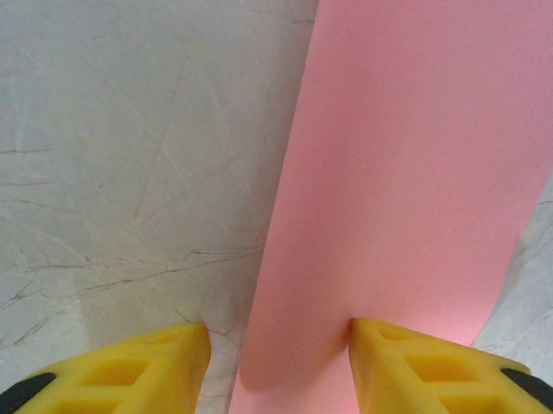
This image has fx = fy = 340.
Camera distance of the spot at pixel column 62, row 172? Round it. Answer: 7 centimeters
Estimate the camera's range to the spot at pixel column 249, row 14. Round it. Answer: 7 centimeters
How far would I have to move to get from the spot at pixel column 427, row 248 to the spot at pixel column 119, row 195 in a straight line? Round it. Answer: 8 centimeters
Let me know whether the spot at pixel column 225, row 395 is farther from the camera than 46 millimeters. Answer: yes
